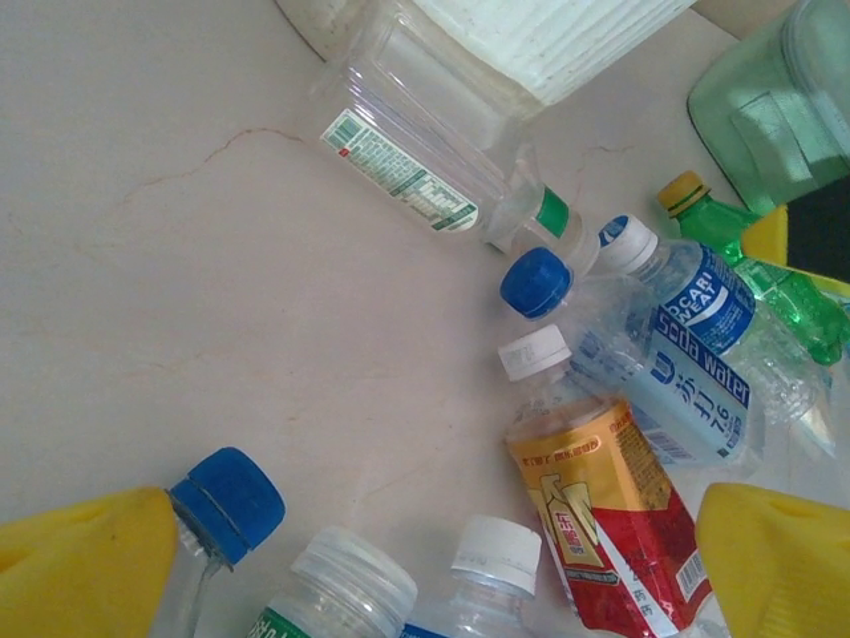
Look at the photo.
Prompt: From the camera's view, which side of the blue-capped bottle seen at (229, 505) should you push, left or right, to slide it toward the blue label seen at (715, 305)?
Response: Left.

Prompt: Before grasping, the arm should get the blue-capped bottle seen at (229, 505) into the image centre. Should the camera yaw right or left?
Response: Left.

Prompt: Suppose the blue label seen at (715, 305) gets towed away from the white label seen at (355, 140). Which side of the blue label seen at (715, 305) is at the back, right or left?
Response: Left.

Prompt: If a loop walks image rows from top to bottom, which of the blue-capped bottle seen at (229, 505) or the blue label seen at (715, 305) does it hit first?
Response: The blue label.

